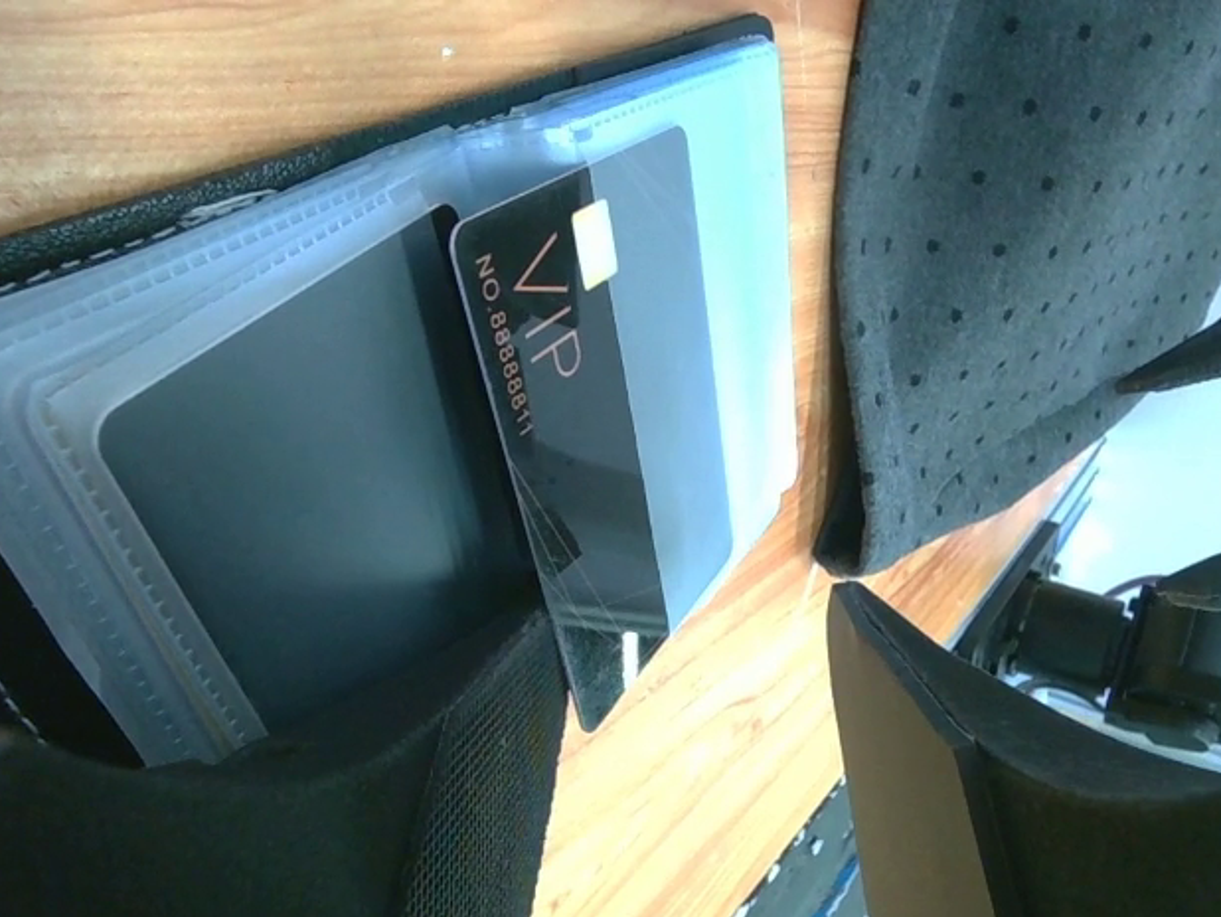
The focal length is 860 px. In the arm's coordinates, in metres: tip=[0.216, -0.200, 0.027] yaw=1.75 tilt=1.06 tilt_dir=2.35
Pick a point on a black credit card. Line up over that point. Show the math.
Black credit card: pixel (605, 396)
Where the gripper would land: (650, 574)
Offset right in the image ≈ -0.014 m
Offset up in the image ≈ 0.036 m
Image right, in the arm's axes = (cos(yaw), sin(yaw)) = (cos(1.75), sin(1.75)) = (-0.178, 0.984)
Image up, in the arm's axes = (-sin(yaw), cos(yaw)) = (-0.984, -0.178)
Move = offset right * image right + offset up * image up = -0.014 * (-0.178, 0.984) + 0.036 * (-0.984, -0.178) = (-0.033, -0.020) m
New position = tip + move = (0.216, -0.200) + (-0.033, -0.020) = (0.183, -0.220) m
Length of the move = sqrt((-0.033)^2 + (-0.020)^2) = 0.039 m
Already lined up (within 0.02 m)? 0.039 >= 0.02, so no
